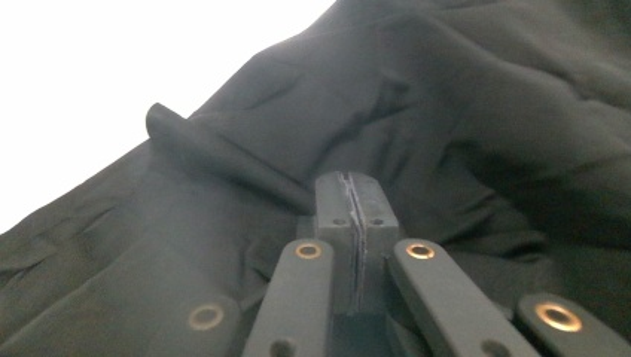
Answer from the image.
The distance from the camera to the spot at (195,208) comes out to 16 cm.
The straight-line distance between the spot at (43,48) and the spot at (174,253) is 17 cm.
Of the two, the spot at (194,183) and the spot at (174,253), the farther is the spot at (194,183).
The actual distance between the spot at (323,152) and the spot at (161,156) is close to 9 cm.
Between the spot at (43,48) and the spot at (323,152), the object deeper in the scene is the spot at (43,48).
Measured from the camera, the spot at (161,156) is 17 cm away.
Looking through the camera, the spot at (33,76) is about 19 cm away.
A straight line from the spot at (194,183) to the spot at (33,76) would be 13 cm long.
